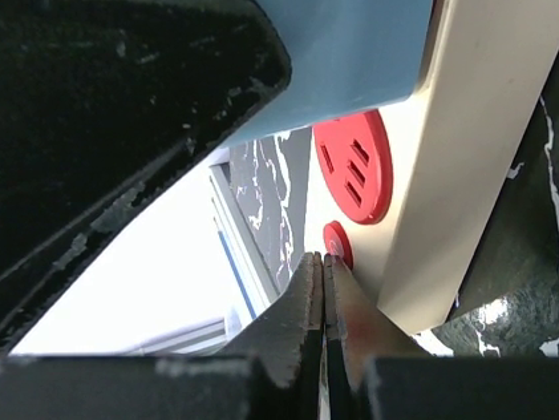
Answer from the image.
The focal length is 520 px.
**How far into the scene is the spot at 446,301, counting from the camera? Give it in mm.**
148

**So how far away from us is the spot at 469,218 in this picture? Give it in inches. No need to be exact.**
5

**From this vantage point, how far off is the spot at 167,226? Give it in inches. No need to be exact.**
22

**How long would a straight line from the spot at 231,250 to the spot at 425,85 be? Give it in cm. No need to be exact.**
43

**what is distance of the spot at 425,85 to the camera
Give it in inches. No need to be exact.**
4

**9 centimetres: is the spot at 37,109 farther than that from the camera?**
no

